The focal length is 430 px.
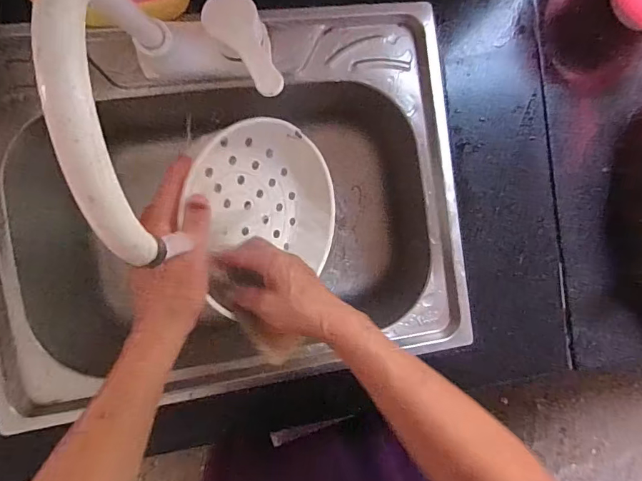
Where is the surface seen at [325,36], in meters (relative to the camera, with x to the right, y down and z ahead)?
(0.006, -0.234, 0.494)

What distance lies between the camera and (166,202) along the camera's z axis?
39.2cm

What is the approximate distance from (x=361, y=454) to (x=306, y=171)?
1.212ft

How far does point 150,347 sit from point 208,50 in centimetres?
28.9

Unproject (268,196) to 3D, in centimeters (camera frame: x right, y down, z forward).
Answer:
(-6.3, -5.5, 54.3)

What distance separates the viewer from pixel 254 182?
527 millimetres

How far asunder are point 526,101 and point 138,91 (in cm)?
45.7

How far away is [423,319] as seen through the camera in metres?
0.526

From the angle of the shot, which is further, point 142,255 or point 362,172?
point 362,172

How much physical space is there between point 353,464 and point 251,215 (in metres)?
0.334

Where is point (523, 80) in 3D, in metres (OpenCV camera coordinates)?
(0.254, -0.200, 0.516)

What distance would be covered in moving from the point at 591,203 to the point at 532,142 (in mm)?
110

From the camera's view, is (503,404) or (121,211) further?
(503,404)

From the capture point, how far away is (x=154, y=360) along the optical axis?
367mm

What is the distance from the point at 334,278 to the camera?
0.691 metres

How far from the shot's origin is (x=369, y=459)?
1.797ft

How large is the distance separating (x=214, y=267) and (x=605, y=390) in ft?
4.434

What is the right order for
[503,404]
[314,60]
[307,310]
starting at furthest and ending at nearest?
[503,404] → [314,60] → [307,310]

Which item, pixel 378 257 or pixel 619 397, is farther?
pixel 619 397

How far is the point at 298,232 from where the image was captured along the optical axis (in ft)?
1.897

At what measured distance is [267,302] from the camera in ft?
1.348

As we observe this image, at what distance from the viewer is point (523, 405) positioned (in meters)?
1.254

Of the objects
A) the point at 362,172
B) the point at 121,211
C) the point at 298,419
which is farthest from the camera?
the point at 362,172
